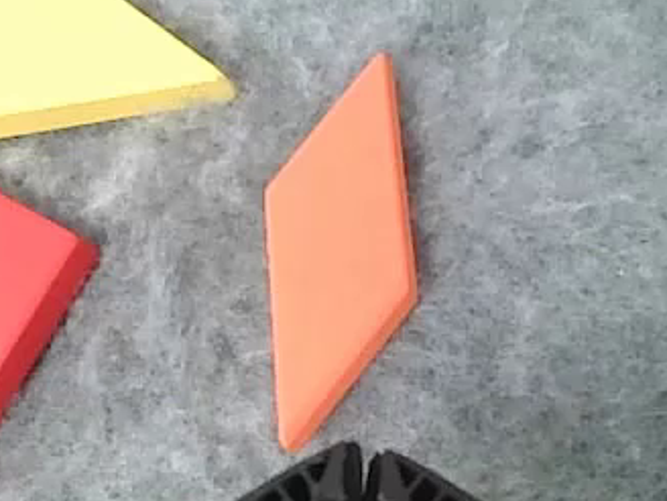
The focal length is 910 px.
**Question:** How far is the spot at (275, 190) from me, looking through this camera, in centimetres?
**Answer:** 18.2

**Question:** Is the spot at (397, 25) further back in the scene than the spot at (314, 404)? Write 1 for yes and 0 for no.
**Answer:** 1

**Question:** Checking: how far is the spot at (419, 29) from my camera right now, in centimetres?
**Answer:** 18.8

